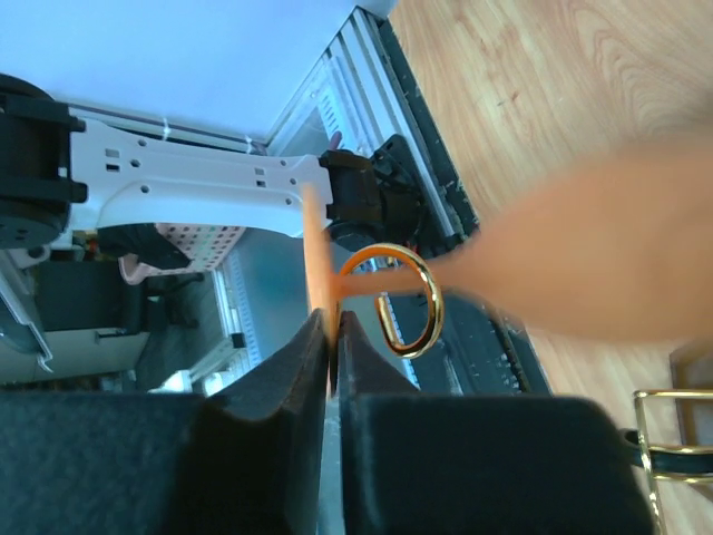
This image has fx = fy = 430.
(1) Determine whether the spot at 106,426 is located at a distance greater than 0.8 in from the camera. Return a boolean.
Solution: True
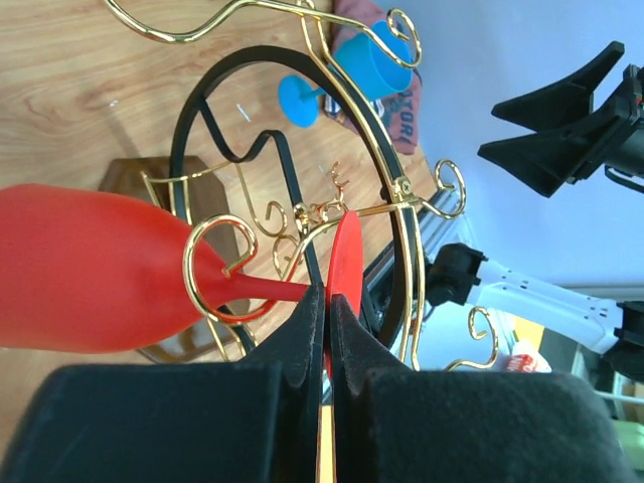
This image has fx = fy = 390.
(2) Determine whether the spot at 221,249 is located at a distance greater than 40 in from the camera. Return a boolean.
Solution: False
